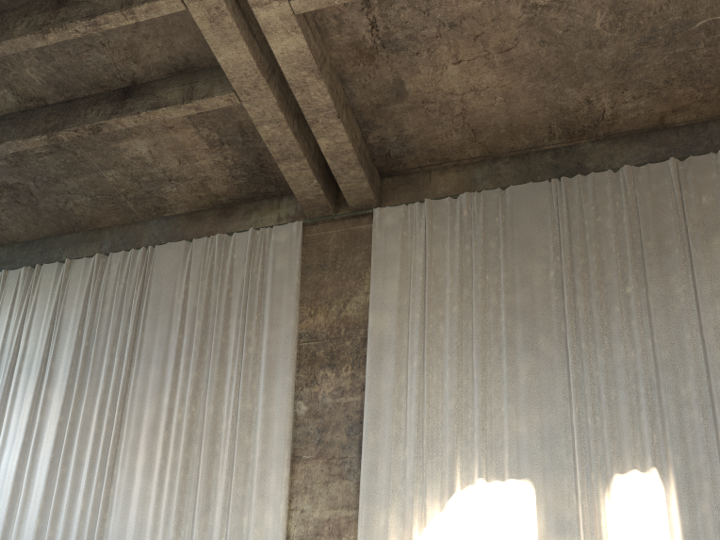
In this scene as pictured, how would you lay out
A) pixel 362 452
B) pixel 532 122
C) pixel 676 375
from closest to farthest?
pixel 676 375
pixel 362 452
pixel 532 122

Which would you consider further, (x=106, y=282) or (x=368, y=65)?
(x=106, y=282)

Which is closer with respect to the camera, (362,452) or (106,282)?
(362,452)

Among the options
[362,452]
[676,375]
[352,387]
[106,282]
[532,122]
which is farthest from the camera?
[106,282]

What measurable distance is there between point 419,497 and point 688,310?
152 inches

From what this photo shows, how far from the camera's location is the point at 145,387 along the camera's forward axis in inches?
459

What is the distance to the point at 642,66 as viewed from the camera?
1082cm

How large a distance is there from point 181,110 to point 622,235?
580 centimetres

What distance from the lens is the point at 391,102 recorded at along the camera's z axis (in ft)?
37.6

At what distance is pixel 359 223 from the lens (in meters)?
12.4

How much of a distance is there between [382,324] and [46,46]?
5442 mm

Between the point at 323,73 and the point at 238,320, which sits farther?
the point at 238,320

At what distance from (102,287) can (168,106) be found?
11.4 ft

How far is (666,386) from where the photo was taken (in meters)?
9.40

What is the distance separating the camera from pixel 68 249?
13.9m

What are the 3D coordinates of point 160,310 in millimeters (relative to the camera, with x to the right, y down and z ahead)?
(-2963, 604, 12378)

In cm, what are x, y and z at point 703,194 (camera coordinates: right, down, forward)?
(431, -92, 1071)

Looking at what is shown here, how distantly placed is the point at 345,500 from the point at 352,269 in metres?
3.46

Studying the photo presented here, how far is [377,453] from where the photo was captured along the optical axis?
33.0 ft

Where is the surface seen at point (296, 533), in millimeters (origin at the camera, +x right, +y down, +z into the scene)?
(-792, 3253, 9919)

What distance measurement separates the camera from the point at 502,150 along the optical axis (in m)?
12.1

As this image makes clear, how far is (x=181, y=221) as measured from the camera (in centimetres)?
1348

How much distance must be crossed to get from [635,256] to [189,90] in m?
5.98
